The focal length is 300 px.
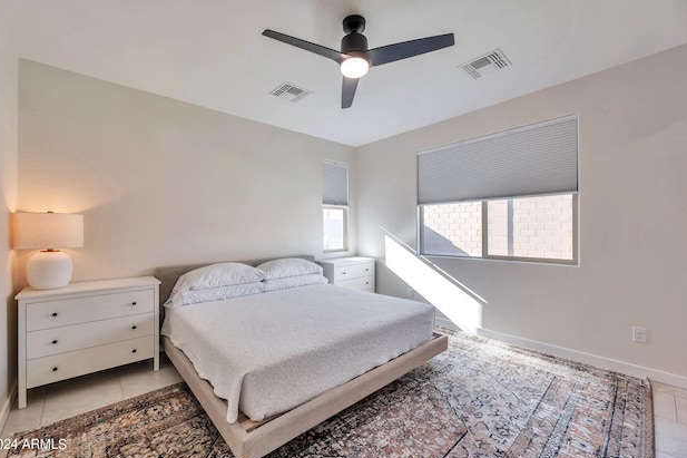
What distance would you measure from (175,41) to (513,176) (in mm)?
3368

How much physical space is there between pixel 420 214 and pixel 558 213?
1592mm

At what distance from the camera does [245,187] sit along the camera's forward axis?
365cm

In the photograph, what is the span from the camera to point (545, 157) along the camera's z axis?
9.88 ft

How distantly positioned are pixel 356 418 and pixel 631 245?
2691mm

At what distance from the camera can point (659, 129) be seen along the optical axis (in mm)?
2415

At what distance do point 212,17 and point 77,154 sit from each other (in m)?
1.78

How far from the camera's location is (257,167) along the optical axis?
377cm

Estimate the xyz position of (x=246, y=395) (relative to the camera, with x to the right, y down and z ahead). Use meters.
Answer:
(-0.50, 0.86, 1.54)

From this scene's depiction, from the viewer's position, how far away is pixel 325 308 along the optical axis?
259cm

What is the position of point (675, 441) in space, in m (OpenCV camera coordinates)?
(1.98, 1.27, 1.78)

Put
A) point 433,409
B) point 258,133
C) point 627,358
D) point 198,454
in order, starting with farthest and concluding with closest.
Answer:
point 258,133
point 627,358
point 433,409
point 198,454

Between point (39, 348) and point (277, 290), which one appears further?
point (277, 290)

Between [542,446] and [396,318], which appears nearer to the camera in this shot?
[542,446]

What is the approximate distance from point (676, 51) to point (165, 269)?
191 inches

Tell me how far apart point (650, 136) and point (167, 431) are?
4.21 metres

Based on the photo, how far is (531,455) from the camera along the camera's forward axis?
1.67m

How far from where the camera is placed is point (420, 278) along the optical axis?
4.07m

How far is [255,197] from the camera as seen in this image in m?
3.75

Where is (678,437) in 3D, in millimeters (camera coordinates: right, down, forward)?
(2047, 1272, 1816)

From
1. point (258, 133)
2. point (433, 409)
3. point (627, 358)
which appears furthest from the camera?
point (258, 133)

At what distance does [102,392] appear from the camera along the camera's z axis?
2.30 meters

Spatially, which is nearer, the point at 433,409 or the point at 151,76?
the point at 433,409
